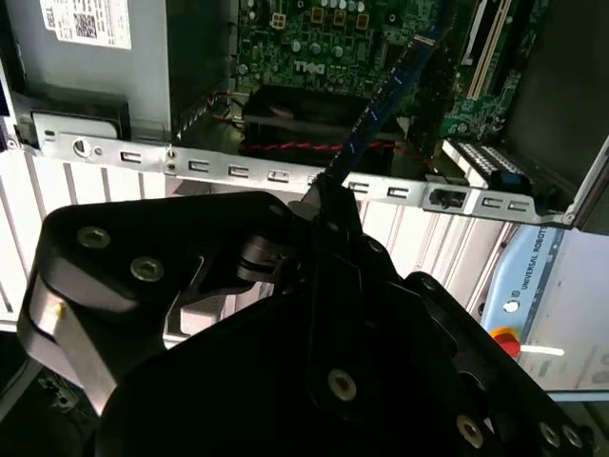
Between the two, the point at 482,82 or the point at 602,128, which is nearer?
the point at 602,128

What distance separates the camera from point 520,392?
9.1cm

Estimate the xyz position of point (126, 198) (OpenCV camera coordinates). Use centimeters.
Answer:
(-19.5, -3.0, 41.2)

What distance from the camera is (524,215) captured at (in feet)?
0.694

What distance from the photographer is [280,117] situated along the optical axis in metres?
0.207

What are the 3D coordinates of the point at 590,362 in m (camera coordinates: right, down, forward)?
(0.368, 0.176, 0.478)

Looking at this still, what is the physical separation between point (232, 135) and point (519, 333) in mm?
401

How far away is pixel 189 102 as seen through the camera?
0.772 feet

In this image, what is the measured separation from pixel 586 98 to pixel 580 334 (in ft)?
1.100

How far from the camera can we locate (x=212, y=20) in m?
0.265

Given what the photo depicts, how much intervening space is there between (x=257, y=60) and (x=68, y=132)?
176mm

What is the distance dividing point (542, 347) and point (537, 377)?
0.053 metres

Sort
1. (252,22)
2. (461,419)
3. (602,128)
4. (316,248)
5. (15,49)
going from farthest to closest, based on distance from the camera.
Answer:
1. (252,22)
2. (602,128)
3. (15,49)
4. (316,248)
5. (461,419)

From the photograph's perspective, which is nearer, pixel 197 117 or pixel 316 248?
pixel 316 248

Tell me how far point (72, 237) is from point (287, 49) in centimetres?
28.7

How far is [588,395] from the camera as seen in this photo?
0.499m

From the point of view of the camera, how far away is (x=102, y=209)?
0.280 ft

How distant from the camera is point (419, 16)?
30.1 centimetres

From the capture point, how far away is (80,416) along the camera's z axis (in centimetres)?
198.4

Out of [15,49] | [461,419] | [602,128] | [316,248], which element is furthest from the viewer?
[602,128]

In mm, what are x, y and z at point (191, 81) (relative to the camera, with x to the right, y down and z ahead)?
(-70, -90, 235)

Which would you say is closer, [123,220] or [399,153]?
[123,220]

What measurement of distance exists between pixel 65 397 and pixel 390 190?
90.71 inches
